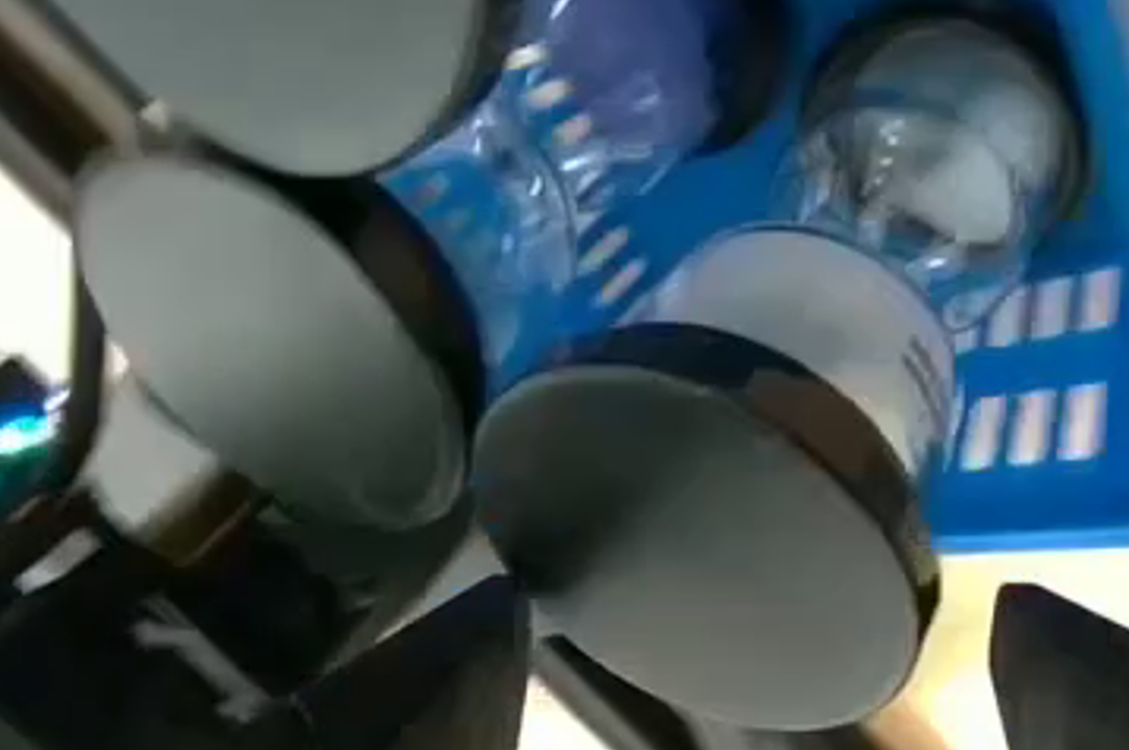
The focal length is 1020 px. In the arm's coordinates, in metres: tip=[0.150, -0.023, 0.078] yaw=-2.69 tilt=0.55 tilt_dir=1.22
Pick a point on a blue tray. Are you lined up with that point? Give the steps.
Blue tray: at (1089, 464)
Spot straight below the gripper: (756, 623)
Gap right in the picture ≈ 0.030 m
Gap up in the picture ≈ -0.001 m
Picture right, in the arm's axes = (cos(yaw), sin(yaw)) = (cos(-2.69), sin(-2.69)) = (-0.900, -0.436)
Picture up, in the arm's axes = (-sin(yaw), cos(yaw)) = (0.436, -0.900)
Move = gap right × picture right + gap up × picture up = 0.030 × (-0.900, -0.436) + (-0.001) × (0.436, -0.900) = (-0.027, -0.012) m
Goal = tip + move = (0.150, -0.023) + (-0.027, -0.012) = (0.123, -0.035) m
Length of the move = √((-0.027)² + (-0.012)²) = 0.030 m
Lined up (within 0.02 m)? 0.030 ≥ 0.02, so no
